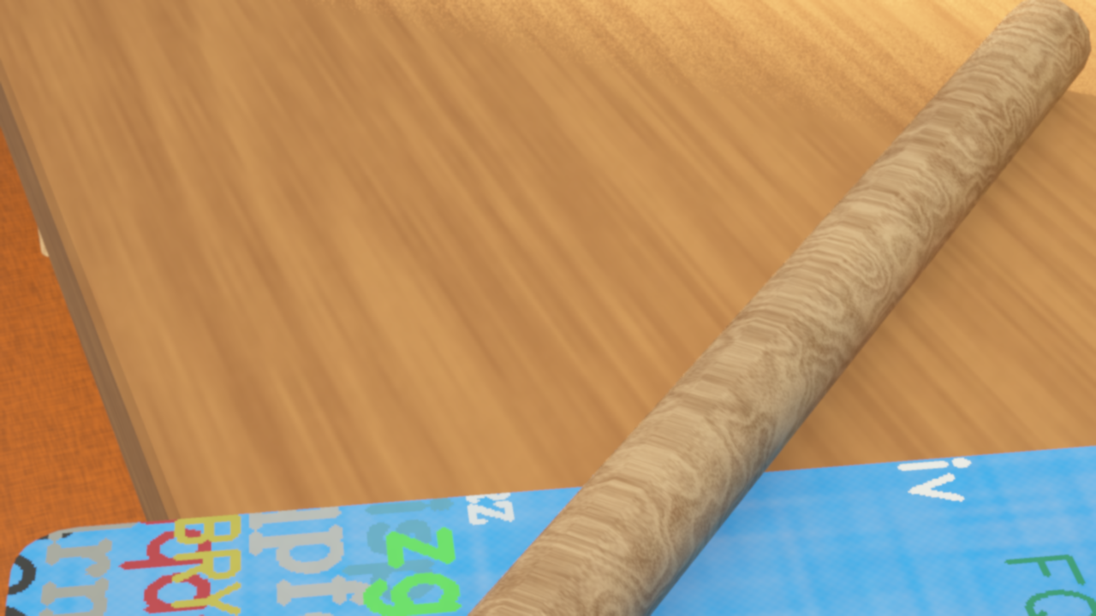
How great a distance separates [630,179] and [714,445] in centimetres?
14.8

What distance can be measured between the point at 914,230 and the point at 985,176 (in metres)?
0.041

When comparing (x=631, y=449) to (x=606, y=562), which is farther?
(x=631, y=449)

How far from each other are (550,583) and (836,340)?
0.104 metres

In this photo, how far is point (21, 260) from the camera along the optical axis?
2.017m

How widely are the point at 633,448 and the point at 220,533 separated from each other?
0.278 feet

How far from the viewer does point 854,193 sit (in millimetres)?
492

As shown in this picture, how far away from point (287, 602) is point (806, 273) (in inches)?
5.17

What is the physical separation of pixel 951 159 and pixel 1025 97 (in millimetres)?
44

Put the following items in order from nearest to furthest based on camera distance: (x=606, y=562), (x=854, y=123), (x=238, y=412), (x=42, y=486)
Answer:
(x=606, y=562)
(x=238, y=412)
(x=854, y=123)
(x=42, y=486)

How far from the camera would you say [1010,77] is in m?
0.539

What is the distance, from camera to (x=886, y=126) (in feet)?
1.873

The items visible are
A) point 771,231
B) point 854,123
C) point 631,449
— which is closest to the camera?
point 631,449

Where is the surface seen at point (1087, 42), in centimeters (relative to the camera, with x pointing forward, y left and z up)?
(57.3, -14.2, 7.0)

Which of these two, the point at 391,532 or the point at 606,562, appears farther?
the point at 391,532

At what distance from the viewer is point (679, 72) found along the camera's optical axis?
59.9cm

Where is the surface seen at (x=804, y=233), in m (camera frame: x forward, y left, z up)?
(0.525, -0.062, 0.018)

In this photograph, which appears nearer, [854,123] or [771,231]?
[771,231]

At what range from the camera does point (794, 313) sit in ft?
1.468

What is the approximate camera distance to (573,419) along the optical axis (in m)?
0.461

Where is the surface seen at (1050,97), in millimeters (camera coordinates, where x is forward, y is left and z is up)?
(551, -127, 54)

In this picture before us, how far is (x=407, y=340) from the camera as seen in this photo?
1.599 feet

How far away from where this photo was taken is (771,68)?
600 millimetres
